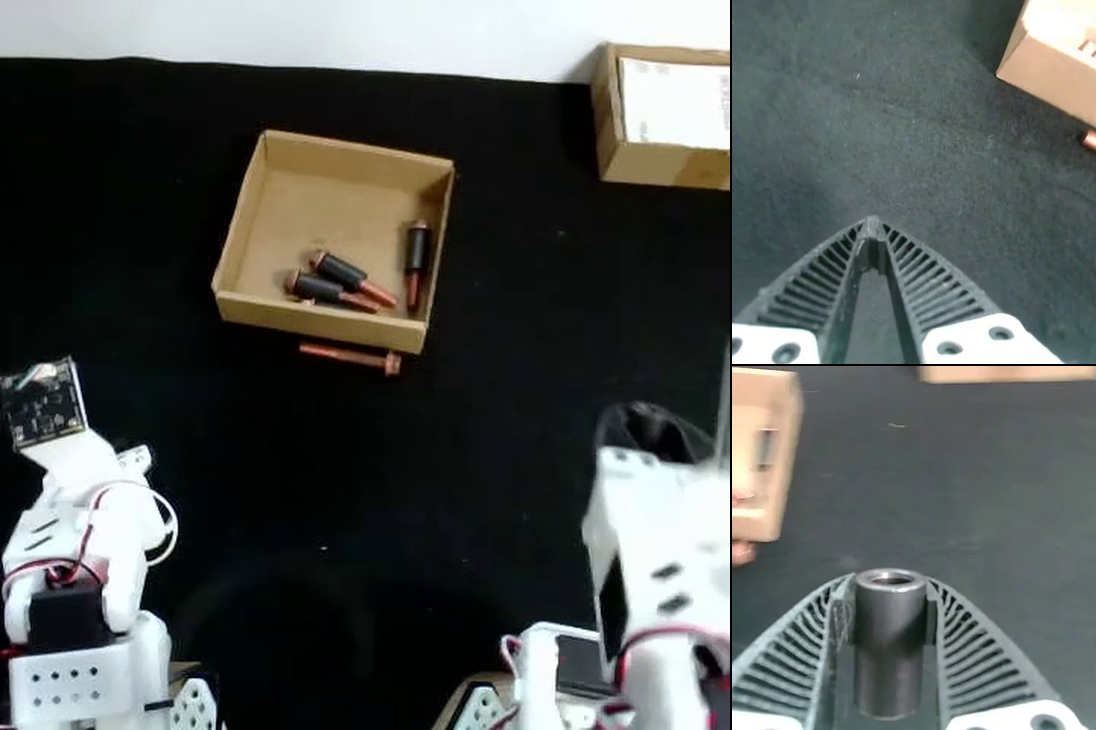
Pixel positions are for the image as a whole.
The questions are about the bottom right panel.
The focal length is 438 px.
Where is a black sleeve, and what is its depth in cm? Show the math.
Location: (887, 644)
Opposite edges: (890, 569), (890, 718)
Span in pixels = 718 - 569 = 149 px
Actual span ≈ 4.2 cm
Depth = focal length * actual span / span in pixels = 438 * 4.2 / 149 = 12.3 cm
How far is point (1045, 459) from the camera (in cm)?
40.4
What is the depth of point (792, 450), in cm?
39.7
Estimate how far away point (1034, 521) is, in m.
0.371
